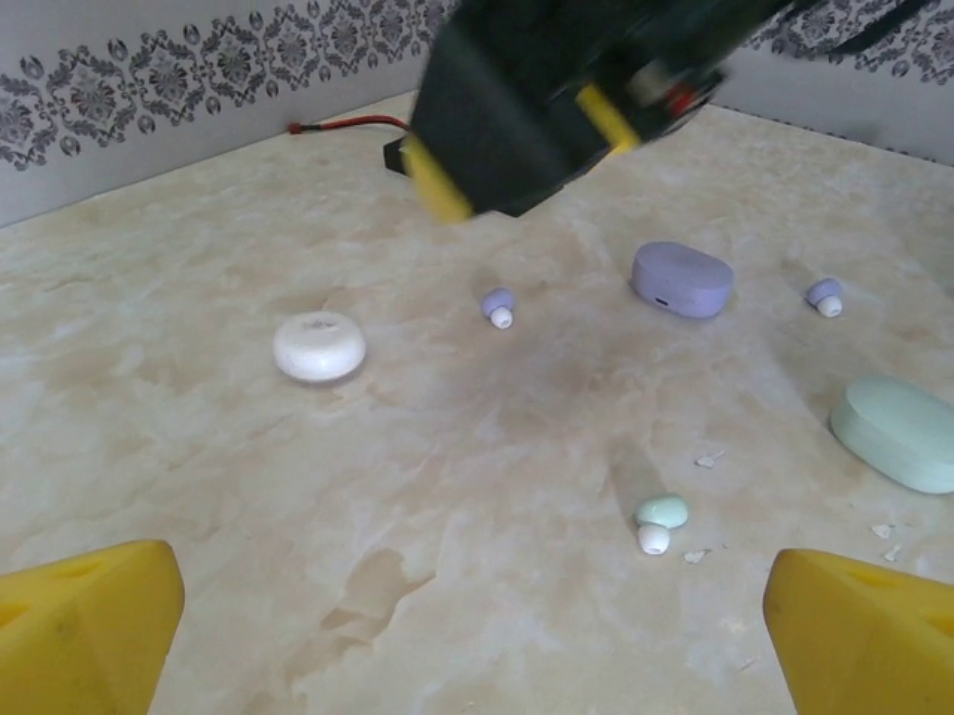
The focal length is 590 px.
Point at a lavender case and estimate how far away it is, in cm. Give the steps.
Location: (683, 279)
Edge pixels: (634, 261), (727, 298)
Span in pixels = sqrt((727 - 634)^2 + (298 - 261)^2) = 100 px
True span ≈ 5.7 cm
Depth = focal length * true span / span in pixels = 590 * 5.7 / 100 = 33.6 cm
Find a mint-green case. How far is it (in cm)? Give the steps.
Location: (901, 429)
Edge pixels: (881, 473), (922, 390)
Span in pixels = sqrt((922 - 881)^2 + (473 - 390)^2) = 93 px
True span ≈ 4.3 cm
Depth = focal length * true span / span in pixels = 590 * 4.3 / 93 = 27.3 cm
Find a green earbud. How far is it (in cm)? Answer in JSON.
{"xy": [659, 516], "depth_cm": 23.7}
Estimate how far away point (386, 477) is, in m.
0.267
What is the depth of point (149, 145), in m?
0.489
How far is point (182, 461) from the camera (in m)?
0.274
